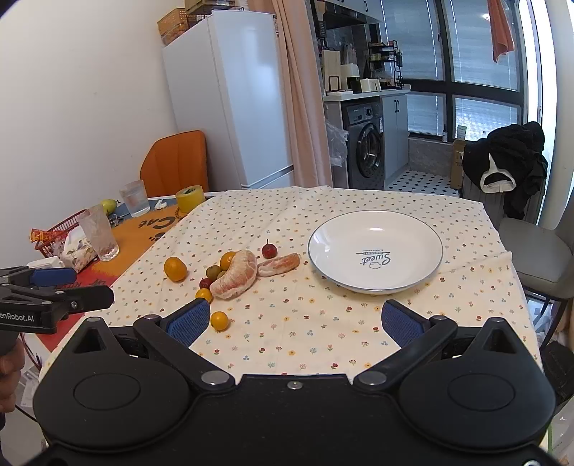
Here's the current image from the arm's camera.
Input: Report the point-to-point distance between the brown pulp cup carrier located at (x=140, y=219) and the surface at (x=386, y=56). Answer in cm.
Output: I don't see the brown pulp cup carrier anywhere in the frame.
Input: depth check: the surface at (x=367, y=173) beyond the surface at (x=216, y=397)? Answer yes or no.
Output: Yes
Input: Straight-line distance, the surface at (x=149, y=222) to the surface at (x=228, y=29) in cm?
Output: Estimated: 89.5 cm.
